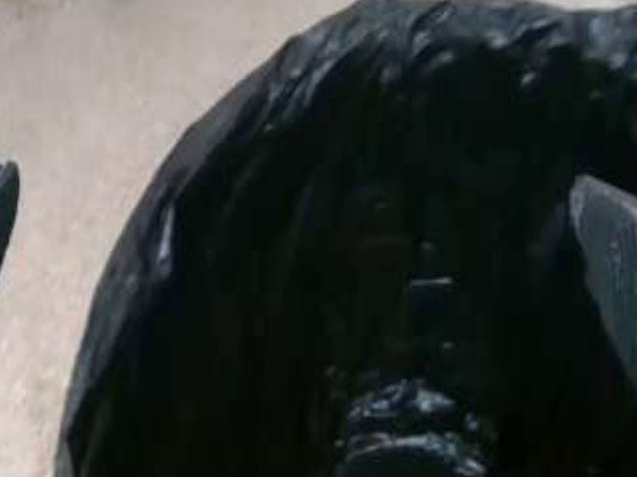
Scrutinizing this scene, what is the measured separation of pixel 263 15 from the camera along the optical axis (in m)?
0.635

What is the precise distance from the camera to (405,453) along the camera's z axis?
44.2cm

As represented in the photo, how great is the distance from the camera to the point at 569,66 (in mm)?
260

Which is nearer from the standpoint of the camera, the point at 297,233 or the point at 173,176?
the point at 173,176

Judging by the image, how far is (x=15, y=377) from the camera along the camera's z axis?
18.91 inches

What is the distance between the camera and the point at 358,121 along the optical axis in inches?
11.04

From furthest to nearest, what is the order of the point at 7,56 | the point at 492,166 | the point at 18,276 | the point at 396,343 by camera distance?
the point at 7,56 > the point at 18,276 > the point at 396,343 > the point at 492,166

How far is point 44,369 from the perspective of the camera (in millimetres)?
482

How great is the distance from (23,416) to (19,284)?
9.0cm

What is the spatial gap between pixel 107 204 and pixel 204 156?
33.9 centimetres

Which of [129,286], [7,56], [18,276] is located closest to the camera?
[129,286]

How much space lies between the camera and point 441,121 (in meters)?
0.285

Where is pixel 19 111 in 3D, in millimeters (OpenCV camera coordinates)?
(-290, -91, 600)

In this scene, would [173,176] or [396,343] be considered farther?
[396,343]

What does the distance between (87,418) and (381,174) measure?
16.3 cm

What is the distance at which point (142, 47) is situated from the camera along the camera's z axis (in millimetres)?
627

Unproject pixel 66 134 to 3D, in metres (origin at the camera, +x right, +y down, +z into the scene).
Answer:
(-0.234, -0.072, 0.583)

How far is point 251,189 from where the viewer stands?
25.6cm

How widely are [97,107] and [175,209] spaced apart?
0.410 meters

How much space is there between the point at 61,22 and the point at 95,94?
0.098 metres

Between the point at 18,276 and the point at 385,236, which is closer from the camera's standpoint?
the point at 385,236

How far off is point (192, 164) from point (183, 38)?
0.422 meters

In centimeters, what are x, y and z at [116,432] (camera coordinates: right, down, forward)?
(-6.1, 4.4, 19.3)
